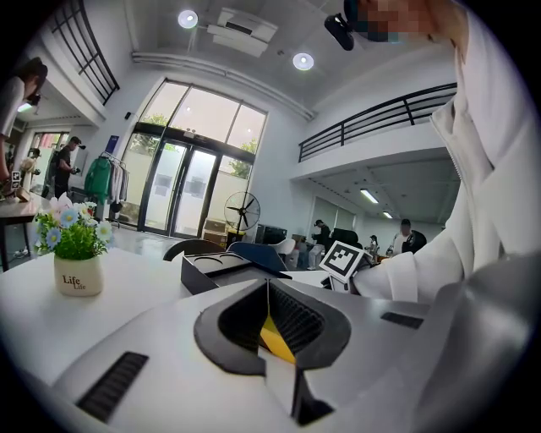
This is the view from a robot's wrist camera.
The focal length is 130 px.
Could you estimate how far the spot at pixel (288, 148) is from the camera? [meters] It's about 3.749 m away.
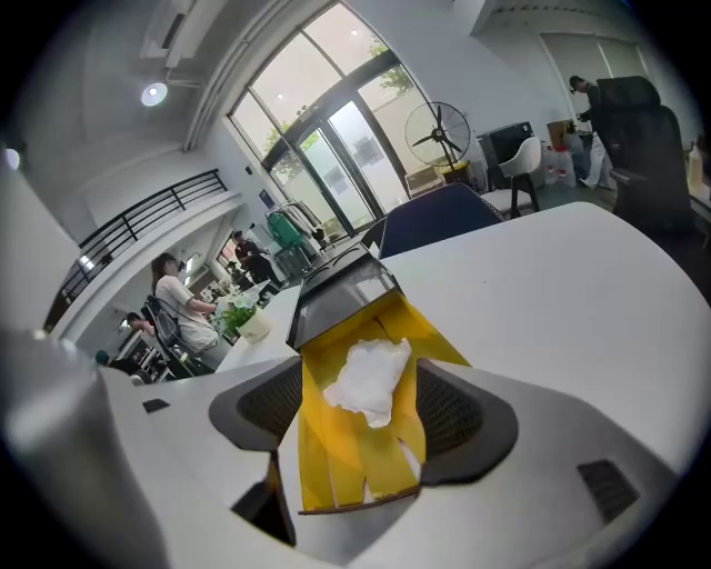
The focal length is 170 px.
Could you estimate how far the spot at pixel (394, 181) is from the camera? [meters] It's about 2.849 m away.
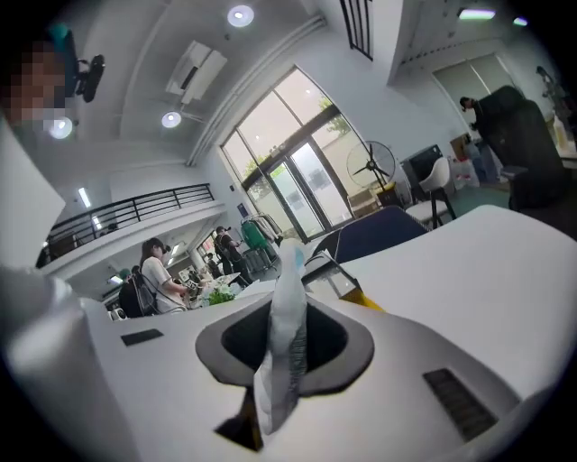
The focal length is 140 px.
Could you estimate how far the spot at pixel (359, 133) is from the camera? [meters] It's about 2.344 m away.
